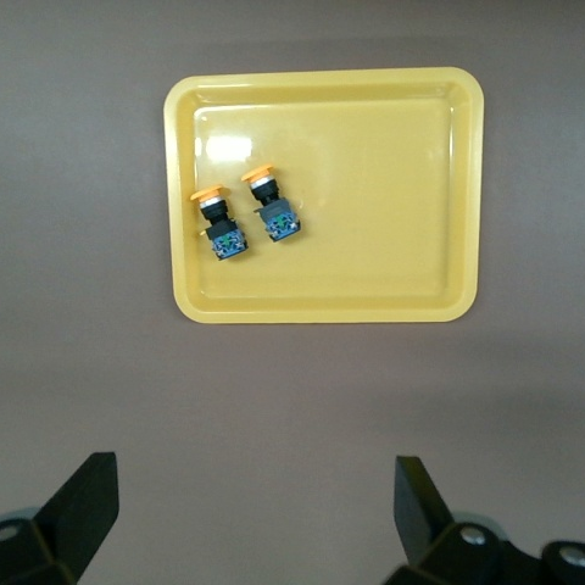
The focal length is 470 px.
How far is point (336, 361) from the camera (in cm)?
55.7
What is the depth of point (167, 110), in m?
0.50
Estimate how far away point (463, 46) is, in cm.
49.7
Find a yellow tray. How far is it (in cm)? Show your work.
Location: (374, 151)
Endpoints: (168, 197), (478, 194)
Apparent size = sqrt((478 - 168)^2 + (197 - 194)^2) = 310 px
Actual size: about 33.4 cm
Distance = focal length * actual size / apparent size = 470 * 33.4 / 310 = 50.6 cm
